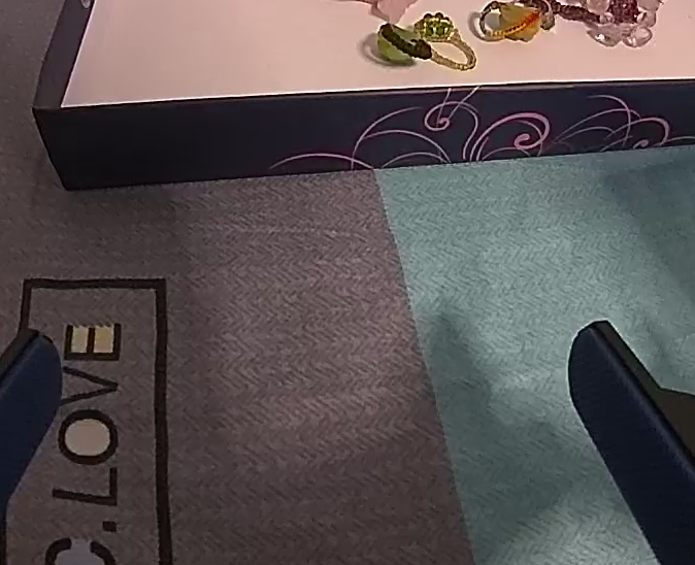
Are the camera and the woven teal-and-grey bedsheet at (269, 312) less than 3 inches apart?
nope
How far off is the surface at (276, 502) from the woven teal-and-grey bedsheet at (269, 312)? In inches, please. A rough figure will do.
around 2 inches
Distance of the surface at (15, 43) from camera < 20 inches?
yep
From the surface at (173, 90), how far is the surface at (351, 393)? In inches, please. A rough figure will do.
around 5 inches
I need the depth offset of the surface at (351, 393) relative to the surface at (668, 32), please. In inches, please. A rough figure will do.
around -4 inches
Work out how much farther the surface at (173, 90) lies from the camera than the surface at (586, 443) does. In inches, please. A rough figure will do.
around 2 inches
